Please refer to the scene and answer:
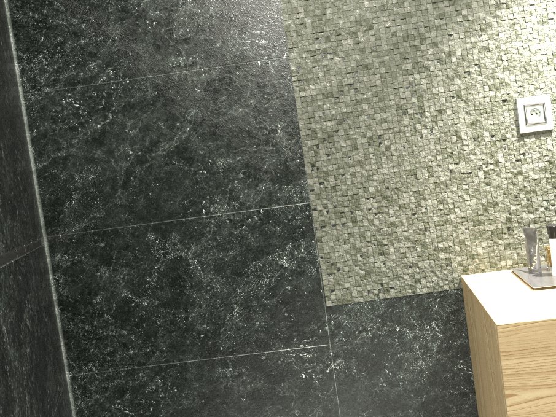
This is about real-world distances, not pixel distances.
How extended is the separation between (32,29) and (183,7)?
58 cm

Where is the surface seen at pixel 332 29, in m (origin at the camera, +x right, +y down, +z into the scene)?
(0.20, -0.66, 1.97)

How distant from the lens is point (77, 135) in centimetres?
219

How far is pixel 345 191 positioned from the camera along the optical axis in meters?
2.00

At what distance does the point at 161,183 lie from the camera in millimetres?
2140

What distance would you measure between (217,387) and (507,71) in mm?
1628

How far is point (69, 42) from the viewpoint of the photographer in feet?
7.11

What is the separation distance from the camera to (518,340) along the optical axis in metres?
1.31

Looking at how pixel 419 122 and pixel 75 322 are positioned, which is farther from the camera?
pixel 75 322

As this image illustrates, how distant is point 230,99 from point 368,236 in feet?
2.40

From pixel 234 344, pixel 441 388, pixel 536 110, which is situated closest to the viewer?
pixel 536 110

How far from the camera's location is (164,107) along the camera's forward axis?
212 cm

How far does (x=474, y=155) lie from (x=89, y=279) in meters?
1.55

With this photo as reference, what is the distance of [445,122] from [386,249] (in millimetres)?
523

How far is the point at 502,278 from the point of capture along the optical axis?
179 cm

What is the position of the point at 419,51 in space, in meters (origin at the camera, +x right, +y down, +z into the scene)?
(0.52, -0.58, 1.91)

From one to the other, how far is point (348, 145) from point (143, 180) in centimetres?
79

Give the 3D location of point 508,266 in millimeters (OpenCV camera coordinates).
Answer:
(854, 217, 1902)

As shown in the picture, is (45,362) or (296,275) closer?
(45,362)

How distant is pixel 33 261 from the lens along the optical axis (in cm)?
193

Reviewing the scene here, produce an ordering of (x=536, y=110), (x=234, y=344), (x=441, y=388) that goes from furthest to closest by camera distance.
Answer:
1. (x=234, y=344)
2. (x=441, y=388)
3. (x=536, y=110)

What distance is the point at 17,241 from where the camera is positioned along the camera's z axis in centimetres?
171
